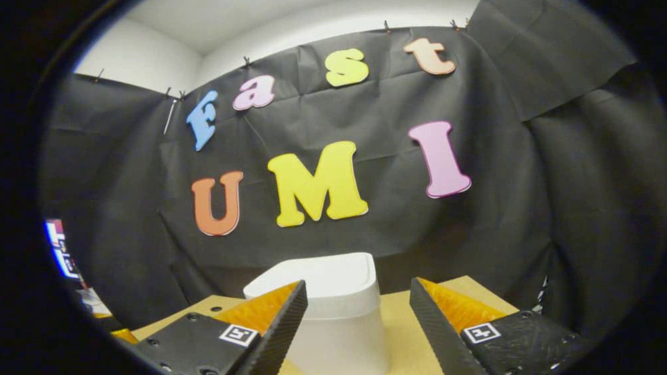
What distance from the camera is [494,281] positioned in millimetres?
571

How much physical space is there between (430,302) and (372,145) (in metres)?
0.71

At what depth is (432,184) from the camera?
2.159 ft

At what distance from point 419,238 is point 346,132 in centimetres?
51.6

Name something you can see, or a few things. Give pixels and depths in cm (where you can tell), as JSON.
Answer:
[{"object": "bin", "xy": [340, 330], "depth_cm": 23.1}, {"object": "lid", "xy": [323, 284]}]

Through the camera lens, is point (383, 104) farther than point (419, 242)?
Yes

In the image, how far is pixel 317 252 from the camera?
0.76 meters

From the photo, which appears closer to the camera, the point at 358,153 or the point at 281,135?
the point at 358,153

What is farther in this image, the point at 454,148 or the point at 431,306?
the point at 454,148

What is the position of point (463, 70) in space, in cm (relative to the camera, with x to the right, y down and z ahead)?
(52.8, -57.6, 64.0)

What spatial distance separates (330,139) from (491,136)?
0.63 meters

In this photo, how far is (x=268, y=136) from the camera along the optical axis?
0.86 m

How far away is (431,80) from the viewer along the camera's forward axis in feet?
2.31

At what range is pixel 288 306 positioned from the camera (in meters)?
0.11

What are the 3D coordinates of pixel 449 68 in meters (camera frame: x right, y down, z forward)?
(0.478, -0.595, 0.676)

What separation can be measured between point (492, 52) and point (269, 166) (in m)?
1.20

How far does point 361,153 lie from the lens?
0.76 m

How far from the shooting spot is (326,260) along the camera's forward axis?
1.317 ft
